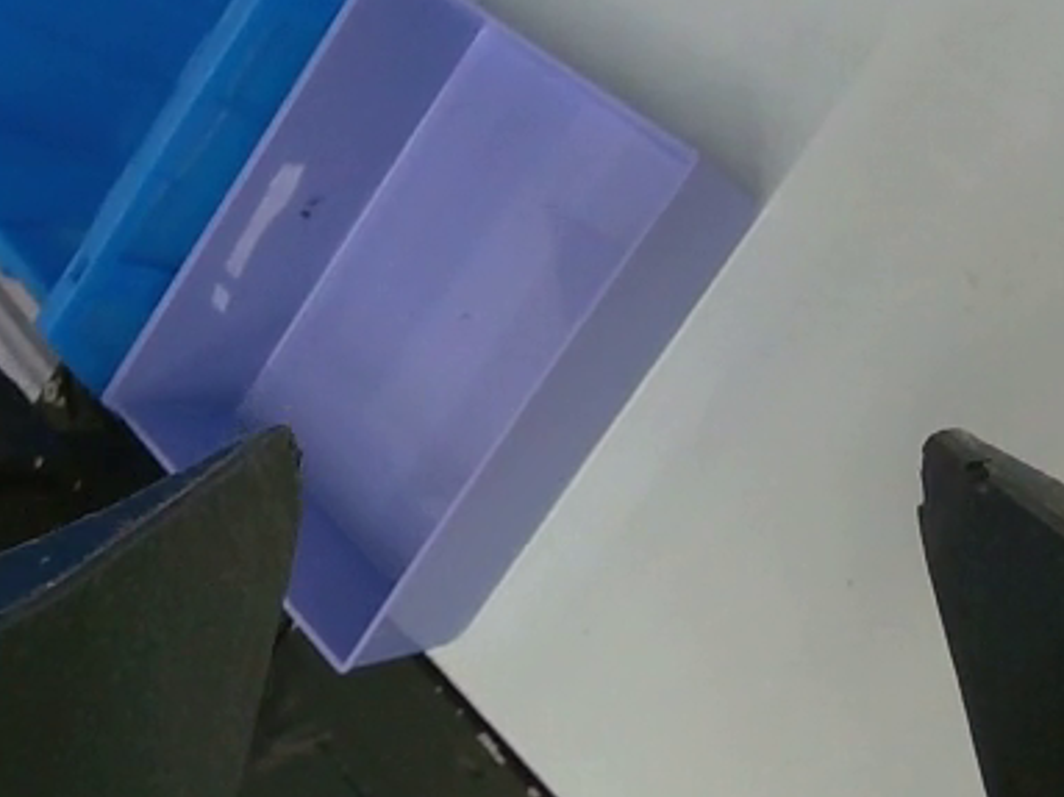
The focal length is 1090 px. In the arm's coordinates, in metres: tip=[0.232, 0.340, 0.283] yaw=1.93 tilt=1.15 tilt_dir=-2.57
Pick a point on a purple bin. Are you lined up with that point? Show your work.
Purple bin: pixel (437, 323)
Where the gripper would land if lowered straight down: (939, 521)
Offset right in the picture ≈ -0.206 m
Offset up in the picture ≈ 0.090 m
Picture right, in the arm's axes = (cos(yaw), sin(yaw)) = (cos(1.93), sin(1.93)) = (-0.352, 0.936)
Picture up, in the arm's axes = (-sin(yaw), cos(yaw)) = (-0.936, -0.352)
Move = offset right × picture right + offset up × picture up = -0.206 × (-0.352, 0.936) + 0.090 × (-0.936, -0.352) = (-0.012, -0.224) m
Goal = tip + move = (0.232, 0.340) + (-0.012, -0.224) = (0.220, 0.116) m
Length of the move = √((-0.012)² + (-0.224)²) = 0.224 m
Lined up (within 0.02 m)? 0.224 ≥ 0.02, so no
